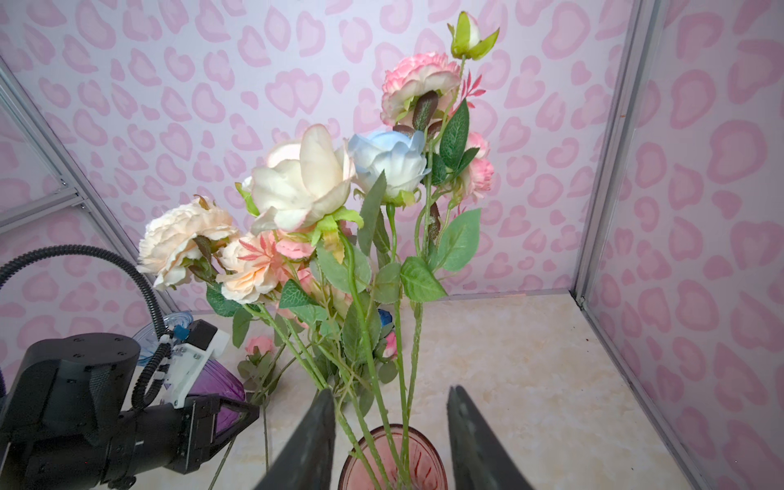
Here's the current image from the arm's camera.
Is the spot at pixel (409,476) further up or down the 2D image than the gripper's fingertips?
down
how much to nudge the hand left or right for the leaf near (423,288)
right 1 in
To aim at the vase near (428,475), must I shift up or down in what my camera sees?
down
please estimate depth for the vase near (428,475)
10 in
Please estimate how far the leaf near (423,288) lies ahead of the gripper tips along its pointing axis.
5 in
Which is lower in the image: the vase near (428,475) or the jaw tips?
the vase near (428,475)
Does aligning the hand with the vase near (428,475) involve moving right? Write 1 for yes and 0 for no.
1
